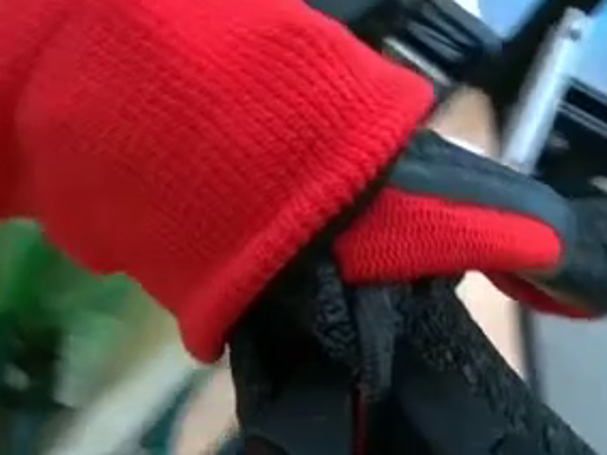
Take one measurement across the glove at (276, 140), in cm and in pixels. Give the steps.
Actual size ≈ 4.6 cm
Edges: (173, 311), (344, 31)
Size in the image = sqrt((344 - 173)^2 + (311 - 31)^2) = 328 px
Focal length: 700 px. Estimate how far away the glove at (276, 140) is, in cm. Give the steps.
Depth = focal length * actual size / size in the image = 700 * 4.6 / 328 = 9.8 cm
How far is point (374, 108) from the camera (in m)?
0.090
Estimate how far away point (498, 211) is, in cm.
9.9
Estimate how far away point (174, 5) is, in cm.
8.9
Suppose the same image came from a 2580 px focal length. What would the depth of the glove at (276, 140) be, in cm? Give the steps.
Depth = focal length * actual size / size in the image = 2580 * 4.6 / 328 = 36.2 cm
